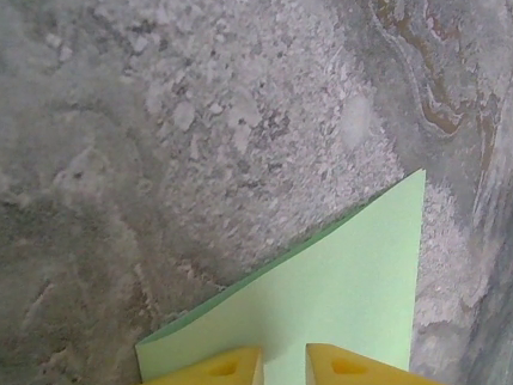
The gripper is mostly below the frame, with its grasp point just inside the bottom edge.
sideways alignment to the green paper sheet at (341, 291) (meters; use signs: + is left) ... -0.015
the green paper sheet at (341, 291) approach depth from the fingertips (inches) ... 1.0
